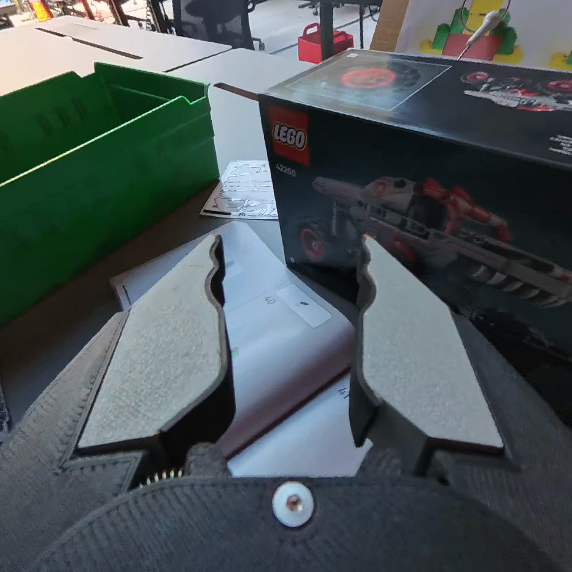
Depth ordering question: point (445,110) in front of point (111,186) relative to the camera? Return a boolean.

true

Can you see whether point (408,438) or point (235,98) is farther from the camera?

point (235,98)

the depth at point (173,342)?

8.3 cm

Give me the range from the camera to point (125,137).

28.1 cm

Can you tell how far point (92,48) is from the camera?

91.6 cm

